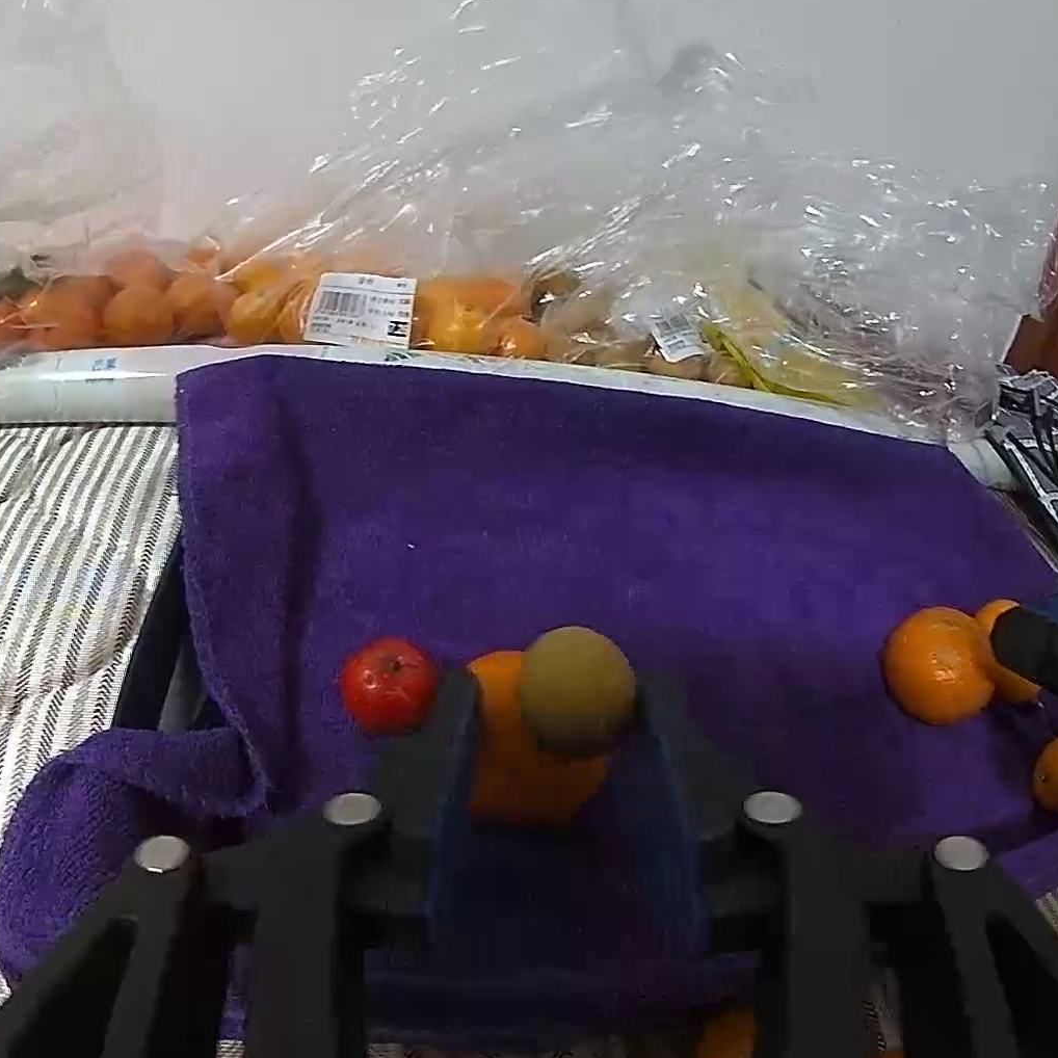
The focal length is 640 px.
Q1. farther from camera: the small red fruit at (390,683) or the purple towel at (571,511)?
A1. the purple towel

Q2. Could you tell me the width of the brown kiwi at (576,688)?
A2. 0.8 inches

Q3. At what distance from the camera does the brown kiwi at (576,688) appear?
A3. 4.4 inches

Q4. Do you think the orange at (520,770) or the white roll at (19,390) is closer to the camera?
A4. the orange

